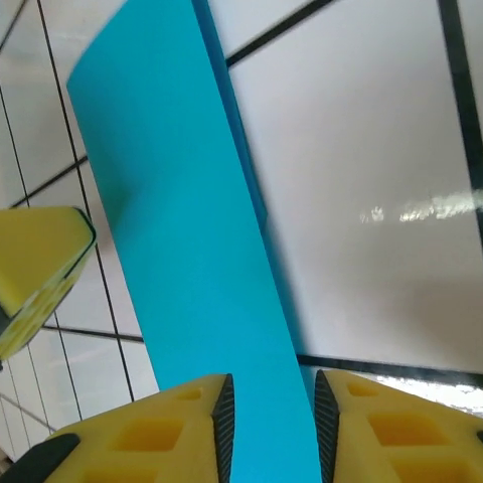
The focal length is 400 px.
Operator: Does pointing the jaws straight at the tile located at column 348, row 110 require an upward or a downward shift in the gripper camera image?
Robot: up
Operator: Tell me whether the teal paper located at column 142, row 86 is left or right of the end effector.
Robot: left
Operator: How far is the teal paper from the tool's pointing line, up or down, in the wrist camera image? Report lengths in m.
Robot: 0.059 up
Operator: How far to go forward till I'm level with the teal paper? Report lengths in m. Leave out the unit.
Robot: 0.103
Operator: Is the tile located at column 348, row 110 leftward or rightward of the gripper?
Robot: right
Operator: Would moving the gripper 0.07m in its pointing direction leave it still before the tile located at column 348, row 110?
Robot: No
